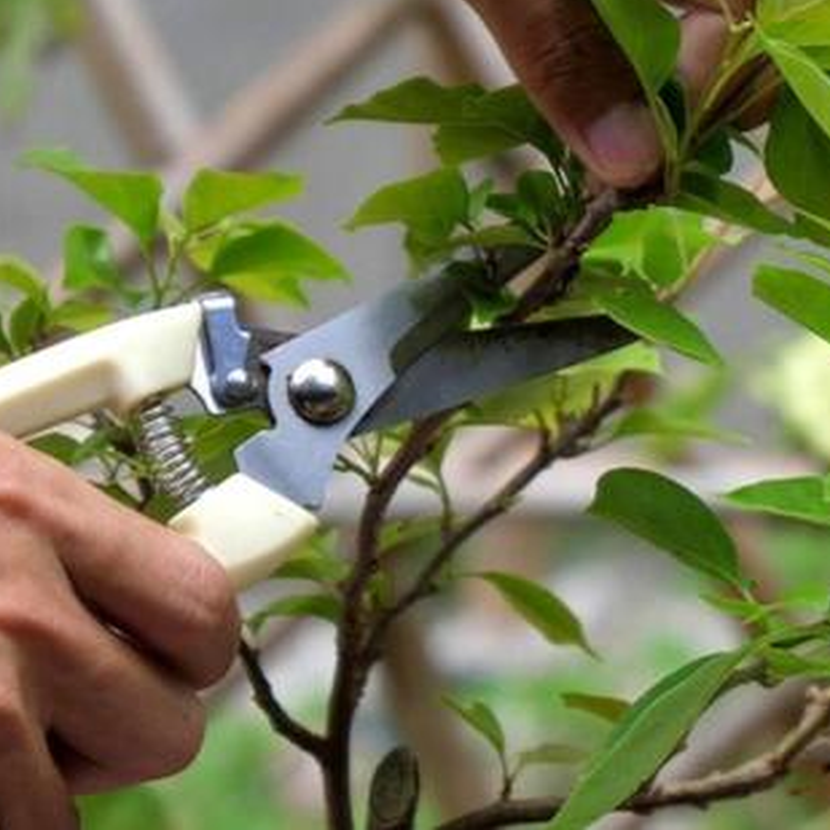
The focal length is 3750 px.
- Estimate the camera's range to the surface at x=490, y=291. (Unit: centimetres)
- 81.3 centimeters
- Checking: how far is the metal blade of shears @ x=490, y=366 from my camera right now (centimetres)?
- 79.6 centimeters
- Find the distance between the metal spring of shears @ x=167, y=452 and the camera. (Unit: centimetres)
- 77.3 centimeters
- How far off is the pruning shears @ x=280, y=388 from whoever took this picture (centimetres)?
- 79.0 centimeters
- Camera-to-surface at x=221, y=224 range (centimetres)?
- 86.7 centimeters
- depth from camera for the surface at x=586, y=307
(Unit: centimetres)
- 80.4 centimeters
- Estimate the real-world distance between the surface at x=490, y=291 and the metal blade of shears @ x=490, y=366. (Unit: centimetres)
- 2.3 centimeters
